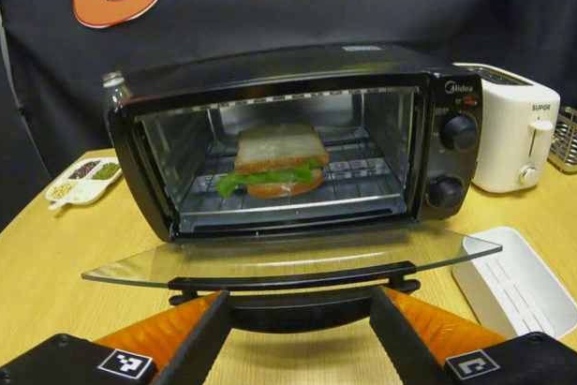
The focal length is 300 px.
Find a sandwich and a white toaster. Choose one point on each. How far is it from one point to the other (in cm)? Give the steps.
Sandwich: pixel (283, 158), depth ≈ 30.4 cm
White toaster: pixel (520, 109), depth ≈ 26.5 cm
Difference across the image ≈ 26.9 cm
Depth difference = 30.4 - 26.5 = 3.9 cm
Straight-line distance = sqrt(difference across the image^2 + depth difference^2) = sqrt(26.9^2 + 3.9^2) = 27.2 cm
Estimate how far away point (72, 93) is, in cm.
58.9
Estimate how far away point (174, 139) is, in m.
0.31
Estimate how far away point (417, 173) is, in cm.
26.1
